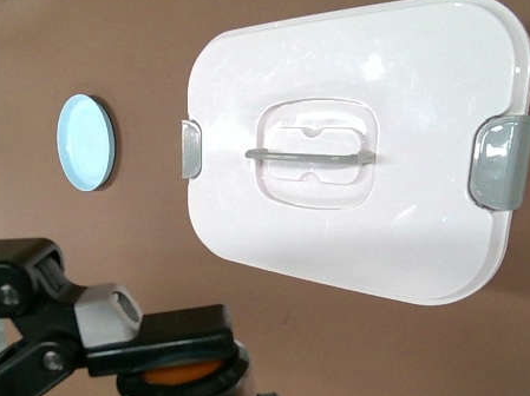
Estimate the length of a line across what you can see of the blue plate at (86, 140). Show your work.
True size ≈ 18.3 cm
Opposite edges: (86, 96), (86, 190)
Size in the image = 190 - 96 = 94 px
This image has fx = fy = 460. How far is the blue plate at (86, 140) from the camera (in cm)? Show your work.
Depth = focal length · true size / size in the image = 460 · 18.3 / 94 = 89.6 cm
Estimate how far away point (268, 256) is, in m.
0.47
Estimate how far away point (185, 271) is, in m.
0.79
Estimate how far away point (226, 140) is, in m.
0.48
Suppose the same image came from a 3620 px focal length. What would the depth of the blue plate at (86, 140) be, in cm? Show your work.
Depth = focal length · true size / size in the image = 3620 · 18.3 / 94 = 704.7 cm
